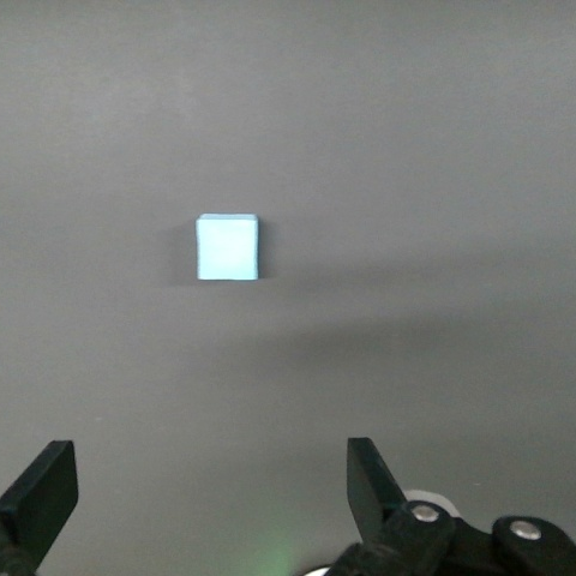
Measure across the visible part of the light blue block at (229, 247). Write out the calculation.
Actual size ≈ 6.0 cm
Edges: (197, 247), (257, 247)
Size in pixels = 257 - 197 = 60 px
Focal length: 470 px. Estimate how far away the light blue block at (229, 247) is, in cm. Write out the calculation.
Depth = focal length · actual size / size in pixels = 470 · 6.0 / 60 = 47.0 cm
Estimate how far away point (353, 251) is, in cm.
53.0
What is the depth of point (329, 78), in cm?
48.2
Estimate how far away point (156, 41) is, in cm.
47.3
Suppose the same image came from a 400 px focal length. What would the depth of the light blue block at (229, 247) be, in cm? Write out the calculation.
Depth = focal length · actual size / size in pixels = 400 · 6.0 / 60 = 40.0 cm
